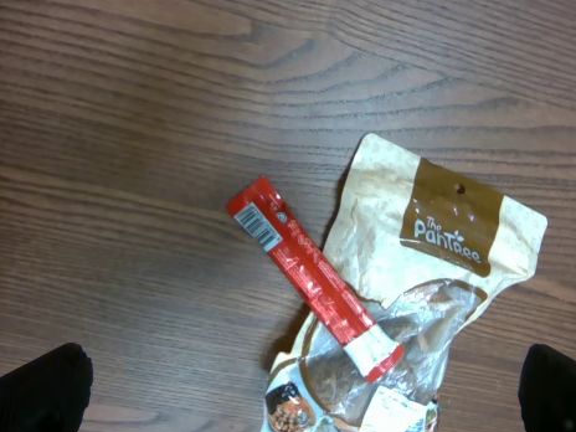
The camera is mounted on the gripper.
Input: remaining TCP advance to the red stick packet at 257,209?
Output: 177 mm ahead.
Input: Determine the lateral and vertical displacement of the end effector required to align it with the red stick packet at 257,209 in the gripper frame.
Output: It's 28 mm left and 38 mm down.
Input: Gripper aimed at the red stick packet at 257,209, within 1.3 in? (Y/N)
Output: N
